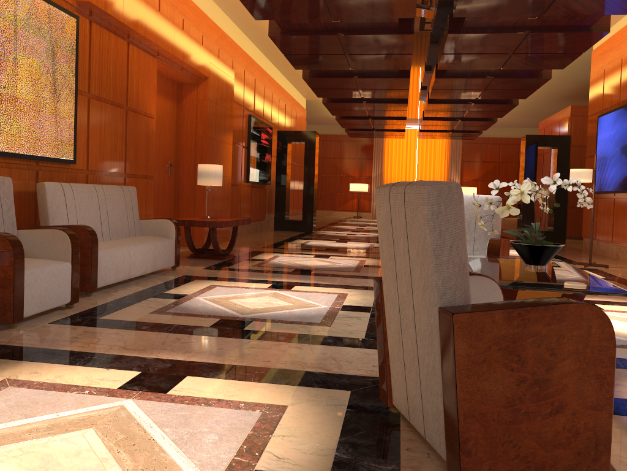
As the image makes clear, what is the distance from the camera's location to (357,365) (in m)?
2.91

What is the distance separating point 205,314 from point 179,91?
18.6 feet

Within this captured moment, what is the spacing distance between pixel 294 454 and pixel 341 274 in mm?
4446

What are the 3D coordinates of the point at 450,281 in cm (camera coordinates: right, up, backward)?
(43, -21, -168)

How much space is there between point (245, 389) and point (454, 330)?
125 cm

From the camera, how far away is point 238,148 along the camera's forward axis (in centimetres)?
1093

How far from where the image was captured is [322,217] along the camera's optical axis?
23168 millimetres

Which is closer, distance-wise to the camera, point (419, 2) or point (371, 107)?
point (419, 2)

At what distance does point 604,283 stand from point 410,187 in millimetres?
1706

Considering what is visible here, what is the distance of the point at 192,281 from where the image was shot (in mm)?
5430

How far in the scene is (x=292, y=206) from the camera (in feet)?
55.1

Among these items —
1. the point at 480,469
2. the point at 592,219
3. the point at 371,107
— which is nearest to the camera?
the point at 480,469

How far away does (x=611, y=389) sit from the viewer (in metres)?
1.71

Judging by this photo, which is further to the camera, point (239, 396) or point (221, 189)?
point (221, 189)

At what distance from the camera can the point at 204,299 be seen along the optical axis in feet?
14.9

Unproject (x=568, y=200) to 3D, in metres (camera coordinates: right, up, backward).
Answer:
(6.74, 0.34, -14.34)

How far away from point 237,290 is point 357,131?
15210 mm

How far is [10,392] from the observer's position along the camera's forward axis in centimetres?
236

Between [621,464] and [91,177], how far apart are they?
5335 millimetres

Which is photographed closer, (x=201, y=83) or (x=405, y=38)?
(x=405, y=38)

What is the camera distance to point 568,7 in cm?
654

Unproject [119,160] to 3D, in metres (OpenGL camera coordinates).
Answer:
(-2.27, 0.62, -6.33)

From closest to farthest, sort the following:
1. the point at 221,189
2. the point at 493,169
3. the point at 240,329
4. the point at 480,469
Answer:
the point at 480,469, the point at 240,329, the point at 221,189, the point at 493,169
